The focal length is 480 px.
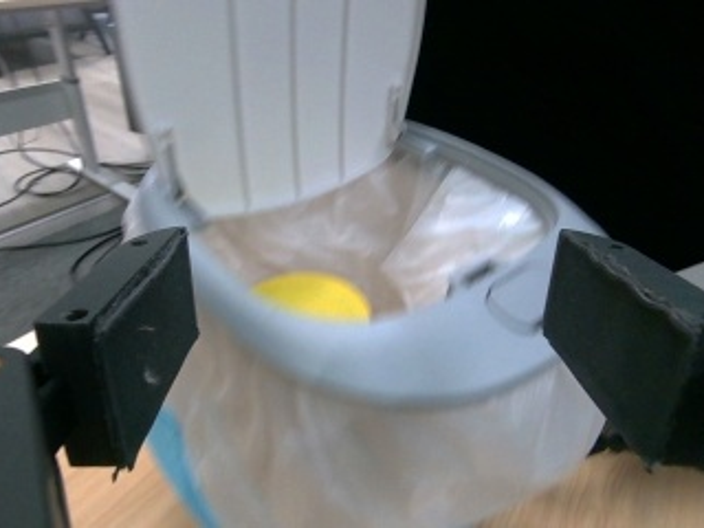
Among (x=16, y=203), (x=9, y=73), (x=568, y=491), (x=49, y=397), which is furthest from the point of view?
(x=9, y=73)

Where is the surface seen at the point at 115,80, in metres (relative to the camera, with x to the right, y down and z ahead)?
(-1.411, -1.097, 2.803)

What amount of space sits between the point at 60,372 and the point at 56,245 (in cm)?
175.5

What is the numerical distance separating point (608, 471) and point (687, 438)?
15.39 inches

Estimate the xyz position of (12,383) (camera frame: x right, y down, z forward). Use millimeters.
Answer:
(-46, 16, 63)

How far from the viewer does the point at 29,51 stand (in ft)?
8.224

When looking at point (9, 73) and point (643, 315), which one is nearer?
point (643, 315)

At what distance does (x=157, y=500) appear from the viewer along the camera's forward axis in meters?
0.343

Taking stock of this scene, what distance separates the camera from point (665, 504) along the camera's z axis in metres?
0.382

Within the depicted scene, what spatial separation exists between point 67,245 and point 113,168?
53.3 cm

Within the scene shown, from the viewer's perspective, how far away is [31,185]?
181.1 centimetres

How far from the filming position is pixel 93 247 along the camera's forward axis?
156.7 centimetres

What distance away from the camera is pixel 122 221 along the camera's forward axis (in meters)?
1.697

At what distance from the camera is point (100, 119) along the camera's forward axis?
7.665 feet

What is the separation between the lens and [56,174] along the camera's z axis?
1887mm

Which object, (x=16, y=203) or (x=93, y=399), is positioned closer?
(x=93, y=399)
